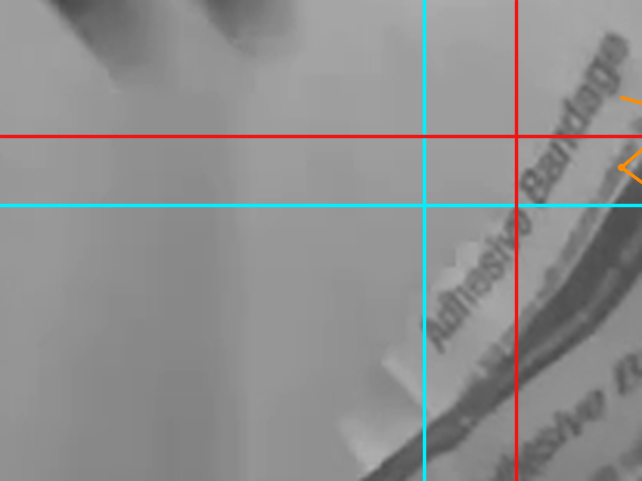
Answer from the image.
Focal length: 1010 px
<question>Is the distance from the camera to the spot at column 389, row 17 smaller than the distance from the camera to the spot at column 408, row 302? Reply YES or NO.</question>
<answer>NO</answer>
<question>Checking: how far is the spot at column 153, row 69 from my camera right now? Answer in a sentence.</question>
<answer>The z-distance from the camera to the spot at column 153, row 69 is 12.7 inches.</answer>
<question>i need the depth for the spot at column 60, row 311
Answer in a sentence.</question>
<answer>The depth of the spot at column 60, row 311 is 11.1 inches.</answer>
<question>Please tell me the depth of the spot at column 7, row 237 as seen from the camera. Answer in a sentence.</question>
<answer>From the lens, the spot at column 7, row 237 is about 11.7 inches away.</answer>
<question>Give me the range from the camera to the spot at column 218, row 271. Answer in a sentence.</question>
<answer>The distance from the camera to the spot at column 218, row 271 comes out to 11.0 inches.</answer>
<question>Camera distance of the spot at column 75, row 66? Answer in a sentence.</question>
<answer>The scene depth at the spot at column 75, row 66 is 12.9 inches.</answer>
